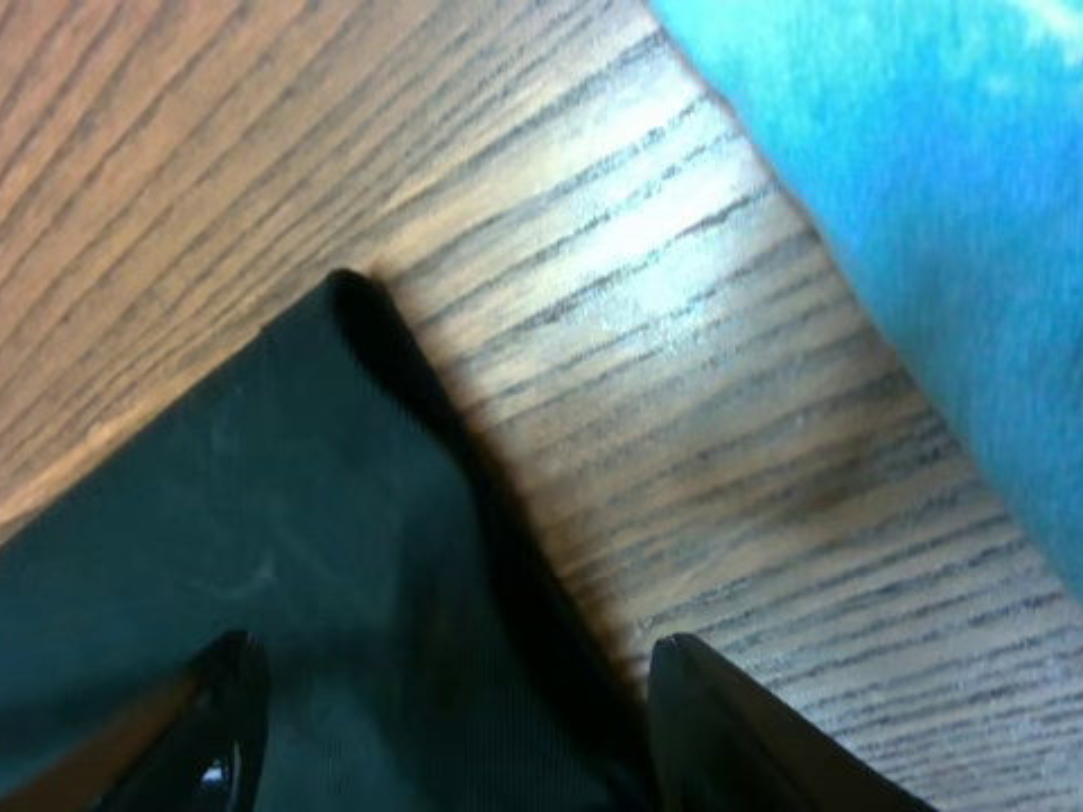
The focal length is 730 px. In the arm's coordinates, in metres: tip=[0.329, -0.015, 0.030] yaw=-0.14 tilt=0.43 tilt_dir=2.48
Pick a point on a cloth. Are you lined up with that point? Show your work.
Cloth: pixel (966, 125)
Spot straight below the gripper: (537, 556)
Gap right in the picture ≈ 0.052 m
Gap up in the picture ≈ 0.067 m
Picture right, in the arm's axes = (cos(yaw), sin(yaw)) = (cos(-0.14), sin(-0.14)) = (0.990, -0.140)
Picture up, in the arm's axes = (-sin(yaw), cos(yaw)) = (0.140, 0.990)
Move = gap right * picture right + gap up * picture up = 0.052 * (0.990, -0.140) + 0.067 * (0.140, 0.990) = (0.061, 0.059) m
Target = tip + move = (0.329, -0.015) + (0.061, 0.059) = (0.390, 0.044) m
Length of the move = sqrt(0.061^2 + 0.059^2) = 0.085 m
Lined up (within 0.02 m)? 0.085 >= 0.02, so no
